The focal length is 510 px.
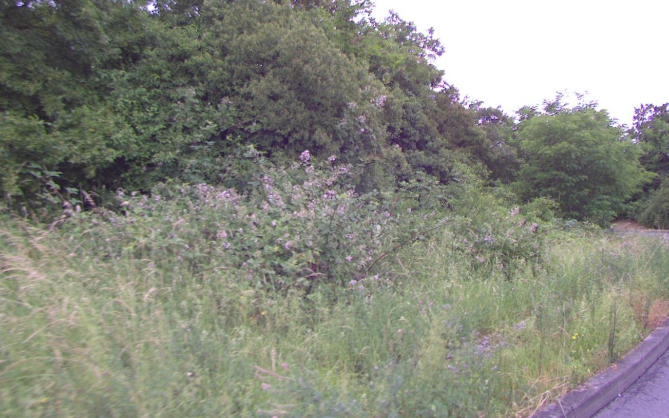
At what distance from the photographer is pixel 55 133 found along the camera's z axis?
24.2ft

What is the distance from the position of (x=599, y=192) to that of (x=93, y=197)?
65.1 ft

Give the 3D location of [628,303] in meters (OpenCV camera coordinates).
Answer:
(3.86, 1.20, 6.89)

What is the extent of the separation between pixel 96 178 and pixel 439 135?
11.9 metres

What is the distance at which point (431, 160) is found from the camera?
1710cm

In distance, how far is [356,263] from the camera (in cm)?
718

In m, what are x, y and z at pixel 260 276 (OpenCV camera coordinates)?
(-0.73, 0.63, 4.93)

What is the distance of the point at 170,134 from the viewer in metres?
8.74

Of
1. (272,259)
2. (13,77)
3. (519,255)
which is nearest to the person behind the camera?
(272,259)

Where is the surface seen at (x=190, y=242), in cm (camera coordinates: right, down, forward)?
(-171, 38, 596)

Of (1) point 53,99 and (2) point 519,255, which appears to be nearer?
(1) point 53,99

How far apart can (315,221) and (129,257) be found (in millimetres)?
2350

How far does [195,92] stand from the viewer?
8.95m

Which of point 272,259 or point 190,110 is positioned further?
point 190,110

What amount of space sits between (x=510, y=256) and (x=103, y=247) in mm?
6495

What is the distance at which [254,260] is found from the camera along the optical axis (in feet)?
16.2

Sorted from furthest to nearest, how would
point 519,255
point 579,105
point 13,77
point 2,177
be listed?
point 579,105 → point 519,255 → point 13,77 → point 2,177

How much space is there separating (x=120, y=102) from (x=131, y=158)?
0.97 m

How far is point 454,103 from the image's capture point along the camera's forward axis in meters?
19.6

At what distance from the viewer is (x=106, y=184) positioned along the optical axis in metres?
9.13

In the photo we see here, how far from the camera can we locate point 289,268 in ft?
16.3

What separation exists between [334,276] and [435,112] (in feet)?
47.1

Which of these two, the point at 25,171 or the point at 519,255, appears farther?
the point at 519,255
